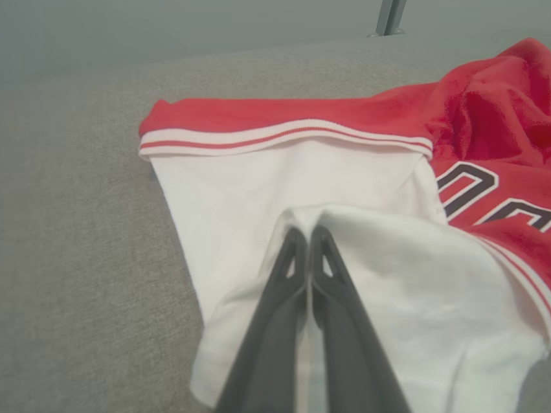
the white sleeve @ (411, 276) depth: 11 cm
pixel (26, 77) observed depth: 51 cm
which nearer pixel (393, 278) or pixel (76, 85): Pixel (393, 278)
far object pixel (195, 83) vs pixel (277, 157): Pixel (195, 83)
farther one between pixel (353, 156) and pixel (513, 259): Pixel (353, 156)
measured distance pixel (277, 157) to pixel (76, 85): 20 cm
